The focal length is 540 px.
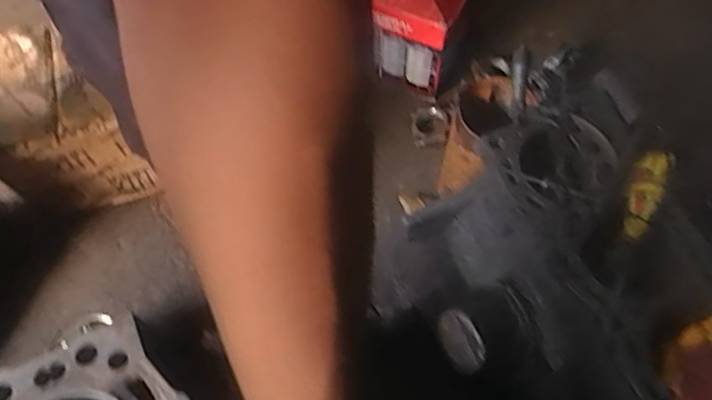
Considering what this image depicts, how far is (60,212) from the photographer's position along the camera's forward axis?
2.561 ft

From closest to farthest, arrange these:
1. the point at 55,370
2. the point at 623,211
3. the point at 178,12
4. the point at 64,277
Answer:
1. the point at 178,12
2. the point at 55,370
3. the point at 623,211
4. the point at 64,277

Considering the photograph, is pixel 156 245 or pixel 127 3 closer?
pixel 127 3

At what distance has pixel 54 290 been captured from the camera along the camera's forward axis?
0.736 m

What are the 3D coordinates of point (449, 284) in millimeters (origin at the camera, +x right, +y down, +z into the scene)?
(113, 103, 660)

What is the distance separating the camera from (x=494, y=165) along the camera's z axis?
0.510 m

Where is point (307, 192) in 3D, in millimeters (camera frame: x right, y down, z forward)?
(-15, -2, 172)

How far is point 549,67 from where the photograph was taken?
0.843m

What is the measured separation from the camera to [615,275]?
44.4 cm

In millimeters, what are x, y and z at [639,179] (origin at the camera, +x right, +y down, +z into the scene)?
(243, -18, 467)

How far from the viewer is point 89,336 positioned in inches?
15.15

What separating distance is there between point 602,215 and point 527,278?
0.309 ft

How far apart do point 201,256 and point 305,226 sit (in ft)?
0.157

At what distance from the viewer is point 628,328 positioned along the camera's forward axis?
0.430m

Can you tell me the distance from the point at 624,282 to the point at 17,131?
0.694 metres

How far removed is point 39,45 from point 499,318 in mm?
670

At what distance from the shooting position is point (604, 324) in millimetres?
429

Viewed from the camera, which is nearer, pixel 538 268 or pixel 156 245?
pixel 538 268

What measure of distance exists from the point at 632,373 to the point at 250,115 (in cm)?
38.4

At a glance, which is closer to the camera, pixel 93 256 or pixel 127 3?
pixel 127 3

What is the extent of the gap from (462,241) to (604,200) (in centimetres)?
17.6

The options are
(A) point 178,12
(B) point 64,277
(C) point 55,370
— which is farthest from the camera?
(B) point 64,277

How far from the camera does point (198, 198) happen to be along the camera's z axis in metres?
0.188
